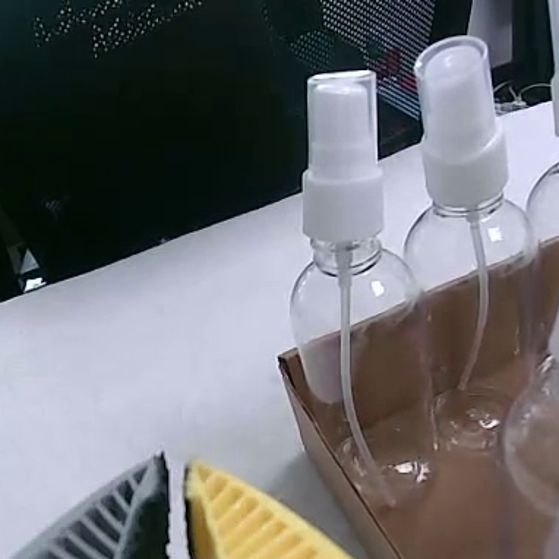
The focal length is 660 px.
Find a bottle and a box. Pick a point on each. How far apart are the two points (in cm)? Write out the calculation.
Bottle: pixel (473, 234), depth ≈ 20.1 cm
Box: pixel (432, 548), depth ≈ 23.2 cm
Offset in the image plane ≈ 10.4 cm
Depth offset = 23.2 - 20.1 = 3.1 cm
Straight-line distance = √(offset in the image plane² + depth offset²) = √(10.4² + 3.1²) = 10.9 cm
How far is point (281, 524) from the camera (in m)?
0.111
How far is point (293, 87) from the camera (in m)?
0.569
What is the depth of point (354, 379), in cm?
22.7
